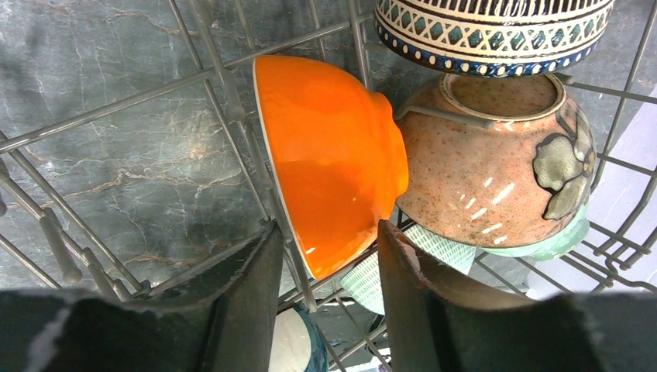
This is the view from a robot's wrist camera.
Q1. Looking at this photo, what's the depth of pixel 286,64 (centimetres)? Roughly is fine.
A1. About 14 centimetres.

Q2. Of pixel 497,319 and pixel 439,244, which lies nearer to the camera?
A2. Pixel 497,319.

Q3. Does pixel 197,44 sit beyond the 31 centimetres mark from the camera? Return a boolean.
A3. False

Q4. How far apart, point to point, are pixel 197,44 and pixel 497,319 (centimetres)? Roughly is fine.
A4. About 20 centimetres.

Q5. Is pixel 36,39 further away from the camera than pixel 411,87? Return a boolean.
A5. False

